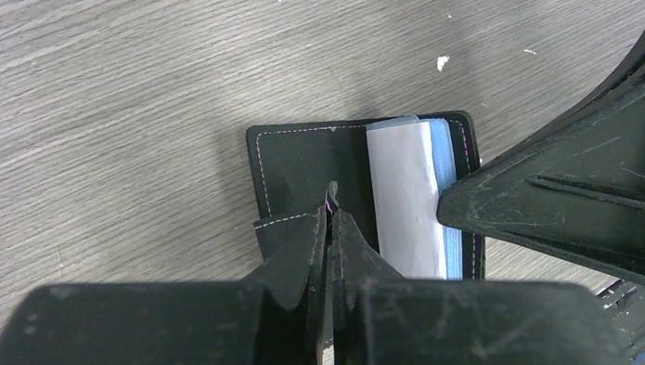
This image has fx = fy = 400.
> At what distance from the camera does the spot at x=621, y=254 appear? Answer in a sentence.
The distance from the camera to the spot at x=621, y=254 is 13.0 cm.
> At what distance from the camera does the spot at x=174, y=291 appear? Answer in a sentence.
The distance from the camera to the spot at x=174, y=291 is 3.5 cm.
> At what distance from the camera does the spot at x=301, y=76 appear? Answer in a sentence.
The distance from the camera to the spot at x=301, y=76 is 20.5 cm.
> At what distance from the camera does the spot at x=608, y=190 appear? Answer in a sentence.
The distance from the camera to the spot at x=608, y=190 is 12.7 cm.
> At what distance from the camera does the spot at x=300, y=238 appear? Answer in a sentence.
The distance from the camera to the spot at x=300, y=238 is 11.4 cm.
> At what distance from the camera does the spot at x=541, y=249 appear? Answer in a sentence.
The distance from the camera to the spot at x=541, y=249 is 13.8 cm.
